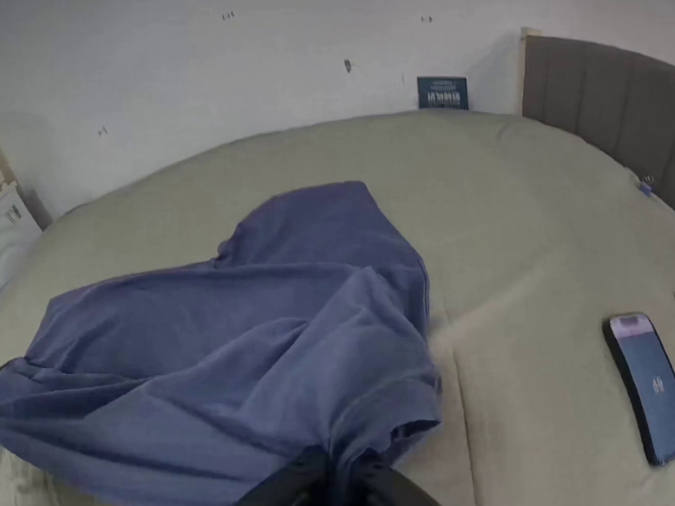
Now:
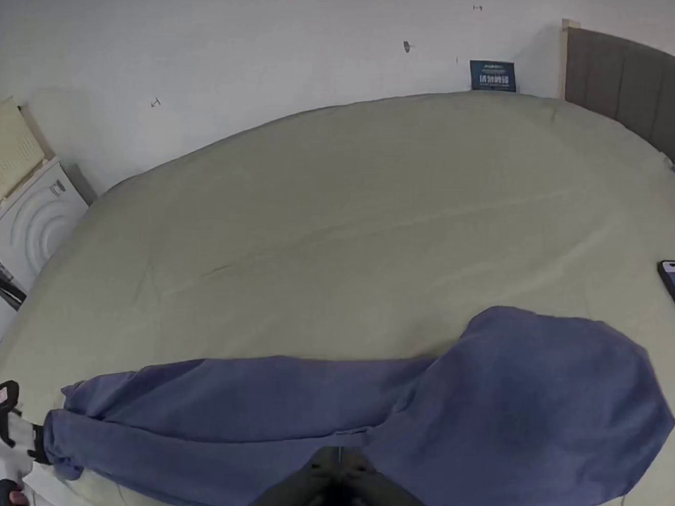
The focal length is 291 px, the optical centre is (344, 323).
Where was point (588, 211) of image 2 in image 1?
[512, 256]
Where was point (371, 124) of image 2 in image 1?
[292, 154]
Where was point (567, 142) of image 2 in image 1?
[508, 164]
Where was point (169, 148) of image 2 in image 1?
[117, 176]
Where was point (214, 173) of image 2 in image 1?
[137, 212]
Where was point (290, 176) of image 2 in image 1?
[188, 223]
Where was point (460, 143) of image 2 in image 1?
[373, 174]
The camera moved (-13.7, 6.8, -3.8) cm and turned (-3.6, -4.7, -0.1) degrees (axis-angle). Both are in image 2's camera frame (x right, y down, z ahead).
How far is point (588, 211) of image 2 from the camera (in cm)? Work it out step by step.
In image 1: (512, 256)
Lens distortion: too large to triangulate
Depth by eye ≈ 29.3 cm
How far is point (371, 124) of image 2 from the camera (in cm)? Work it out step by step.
In image 1: (292, 154)
Lens distortion: too large to triangulate
Depth by eye ≈ 60.2 cm
